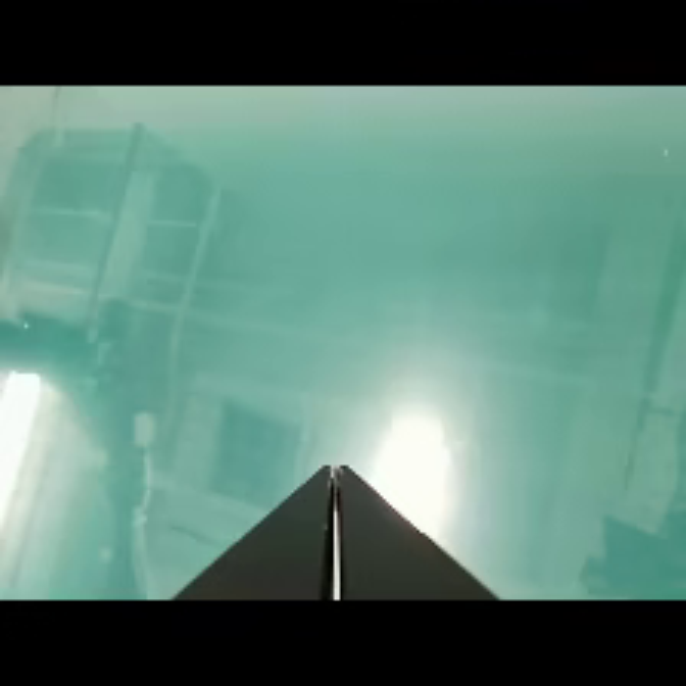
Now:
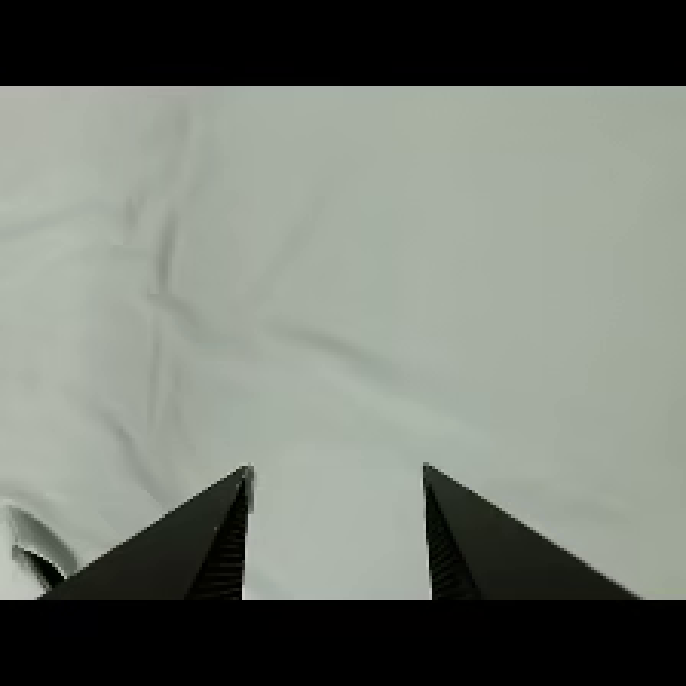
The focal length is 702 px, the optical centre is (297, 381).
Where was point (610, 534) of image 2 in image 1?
out of view
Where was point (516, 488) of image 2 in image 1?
out of view
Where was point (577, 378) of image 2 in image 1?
out of view
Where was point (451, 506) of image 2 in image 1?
on the gripper
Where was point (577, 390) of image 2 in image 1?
out of view
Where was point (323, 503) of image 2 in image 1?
out of view
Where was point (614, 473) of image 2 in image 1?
out of view
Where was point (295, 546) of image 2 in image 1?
out of view
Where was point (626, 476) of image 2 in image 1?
out of view
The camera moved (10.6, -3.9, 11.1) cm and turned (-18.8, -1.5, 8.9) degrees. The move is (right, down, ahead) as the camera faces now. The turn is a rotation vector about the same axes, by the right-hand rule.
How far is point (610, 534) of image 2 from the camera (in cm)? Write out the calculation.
In image 1: out of view, so can't triangulate
Depth ~ 32.6 cm
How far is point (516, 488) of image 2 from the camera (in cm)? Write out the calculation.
In image 1: out of view, so can't triangulate
Depth ~ 34.2 cm
